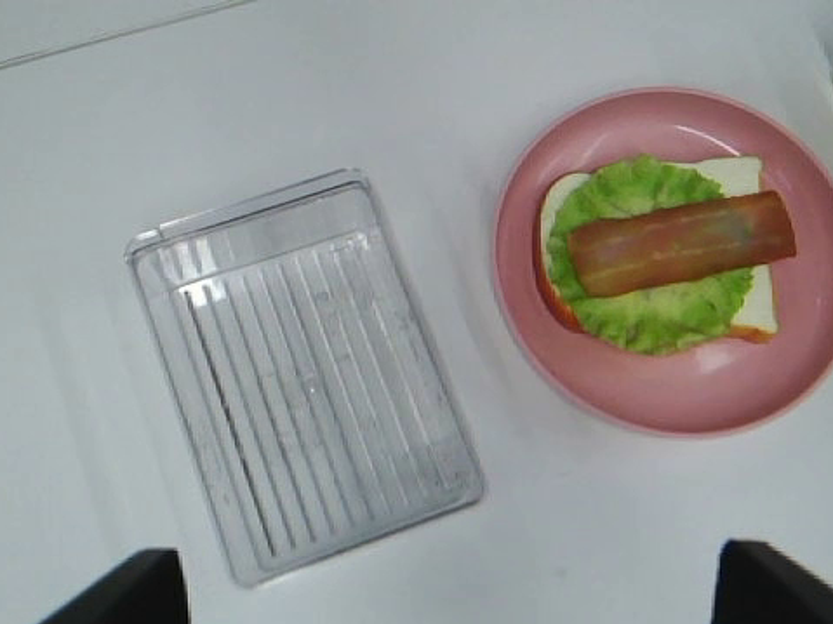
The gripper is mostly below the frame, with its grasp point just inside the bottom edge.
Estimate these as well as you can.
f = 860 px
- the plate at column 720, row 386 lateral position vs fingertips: right by 16 centimeters
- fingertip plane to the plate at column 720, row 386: 35 centimeters
